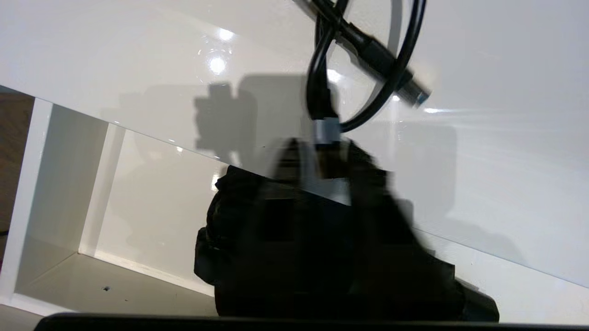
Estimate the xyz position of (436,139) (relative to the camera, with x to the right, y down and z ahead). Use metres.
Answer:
(0.064, -0.013, 0.133)

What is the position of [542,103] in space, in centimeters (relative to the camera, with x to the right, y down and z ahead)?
(11.1, -2.9, 13.2)

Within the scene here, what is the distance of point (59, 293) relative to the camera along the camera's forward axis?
236mm

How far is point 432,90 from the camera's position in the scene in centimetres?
12.9

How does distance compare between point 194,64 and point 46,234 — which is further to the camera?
point 46,234

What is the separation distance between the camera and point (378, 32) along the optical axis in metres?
0.122

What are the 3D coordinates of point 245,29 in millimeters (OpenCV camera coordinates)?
(-21, -58, 124)

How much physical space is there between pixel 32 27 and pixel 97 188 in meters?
0.184

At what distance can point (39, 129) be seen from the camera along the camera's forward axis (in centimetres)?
20.1

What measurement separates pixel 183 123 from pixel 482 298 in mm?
288

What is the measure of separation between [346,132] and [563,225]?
4.59 inches

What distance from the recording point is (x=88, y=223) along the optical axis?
278 mm

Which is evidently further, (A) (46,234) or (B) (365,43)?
(A) (46,234)

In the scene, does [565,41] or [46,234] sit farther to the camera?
[46,234]

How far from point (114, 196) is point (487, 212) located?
0.294m

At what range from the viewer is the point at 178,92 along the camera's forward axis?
0.127 meters

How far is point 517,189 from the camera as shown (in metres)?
0.139

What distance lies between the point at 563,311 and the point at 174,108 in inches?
16.38

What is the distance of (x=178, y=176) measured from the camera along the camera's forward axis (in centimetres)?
26.5

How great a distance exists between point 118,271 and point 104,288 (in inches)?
0.91

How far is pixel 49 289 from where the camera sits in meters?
0.236
